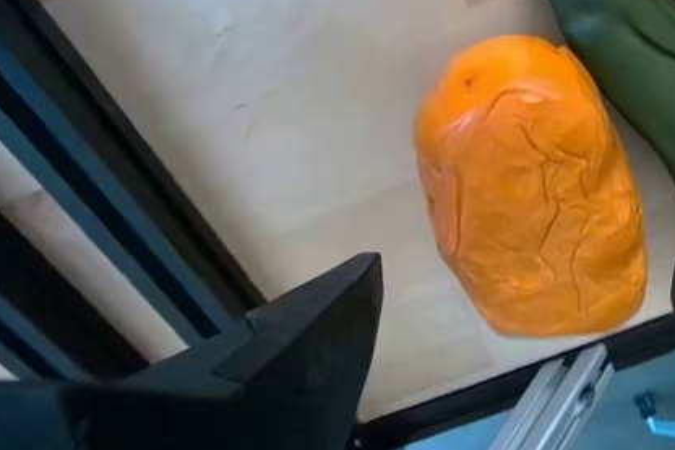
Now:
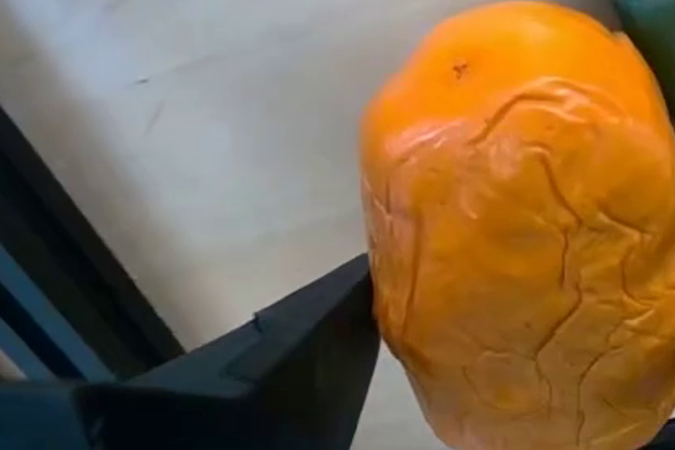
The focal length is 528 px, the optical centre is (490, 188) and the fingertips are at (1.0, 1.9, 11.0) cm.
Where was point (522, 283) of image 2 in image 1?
[523, 201]
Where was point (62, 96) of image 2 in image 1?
[184, 122]
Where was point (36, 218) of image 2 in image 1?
[174, 210]
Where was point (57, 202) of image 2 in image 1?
[180, 199]
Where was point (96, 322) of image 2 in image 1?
[219, 282]
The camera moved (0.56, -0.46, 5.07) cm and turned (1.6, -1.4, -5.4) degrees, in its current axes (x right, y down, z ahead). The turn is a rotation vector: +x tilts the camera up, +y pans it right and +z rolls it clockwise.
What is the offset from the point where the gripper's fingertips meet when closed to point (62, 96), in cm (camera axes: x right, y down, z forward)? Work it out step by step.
In image 1: (184, 122)
Lens distortion: small
Corrected for the turn = (184, 122) rotated by (-1.6, 1.4, 5.4) degrees = (209, 110)
Disparity in x = 209 - 62 = 147 px
Pixels from centre = 209 - 490 = -281 px
Depth = (focal length · move right - pixels from centre · move ahead) / disparity = (528 · 0.56 - (-281) · 5.07) / 147 = (295.68 - (-1424.67)) / 147 = 1720.35 / 147 = 11.7 cm
Right of the camera = (x - centre x) · depth / focal length = (62 - 490) · 11.7 / 528 = -9.5 cm
Down from the camera = (y - centre y) · depth / focal length = (96 - 188) · 11.7 / 528 = -2.0 cm
From the fingertips = (right, down, depth) - fingertips = (-9.5, -2.0, 11.7) - (1.0, 1.9, 11.0) = (-10.5, -3.9, 0.7) cm
Between the fingers? no
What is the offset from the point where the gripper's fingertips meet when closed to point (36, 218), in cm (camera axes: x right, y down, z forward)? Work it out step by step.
In image 1: (174, 210)
Lens distortion: small
Corrected for the turn = (174, 210) rotated by (-1.6, 1.4, 5.4) degrees = (190, 195)
Disparity in x = 190 - 36 = 154 px
Pixels from centre = 190 - 490 = -300 px
Depth = (focal length · move right - pixels from centre · move ahead) / disparity = (528 · 0.56 - (-300) · 5.07) / 154 = (295.68 - (-1521)) / 154 = 1816.68 / 154 = 11.8 cm
Right of the camera ≈ -10.3 cm
Down from the camera ≈ 0.7 cm
From the fingertips = (right, down, depth) - fingertips = (-10.3, 0.7, 11.8) - (1.0, 1.9, 11.0) = (-11.3, -1.2, 0.8) cm
Between the fingers? no
